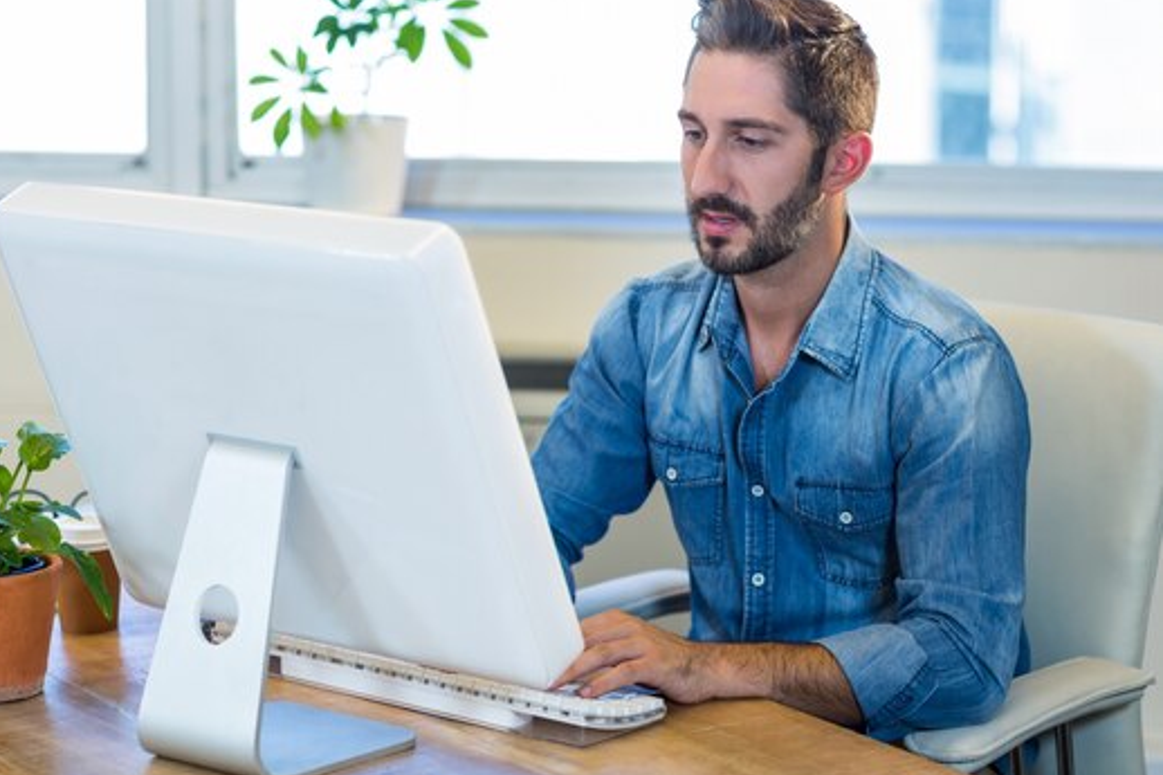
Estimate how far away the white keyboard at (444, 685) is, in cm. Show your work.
Endpoints: (271, 663), (651, 725)
Actual size ≈ 33.6 cm
Size in pixels = √((651 − 271)² + (725 − 663)²) = 385 px
Focal length ≈ 3180 px
Distance = focal length × actual size / size in pixels = 3180 × 33.6 / 385 = 277.5 cm
